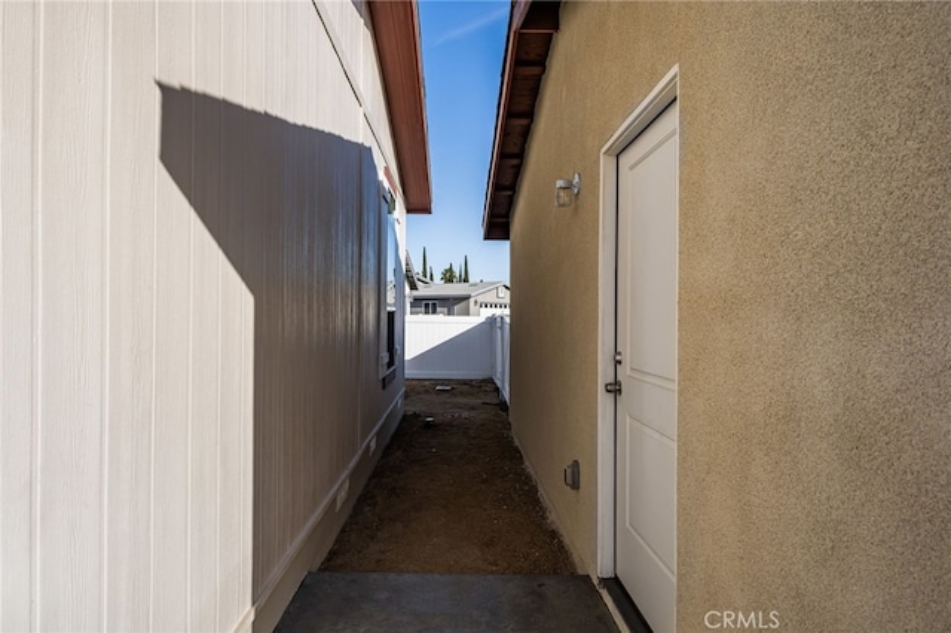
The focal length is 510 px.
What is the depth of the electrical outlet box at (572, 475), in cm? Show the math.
Edge pixels: (574, 459), (574, 490)
Actual span ~ 20.2 cm
Span in the image = 490 - 459 = 31 px
Distance = focal length * actual span / span in the image = 510 * 20.2 / 31 = 332.3 cm
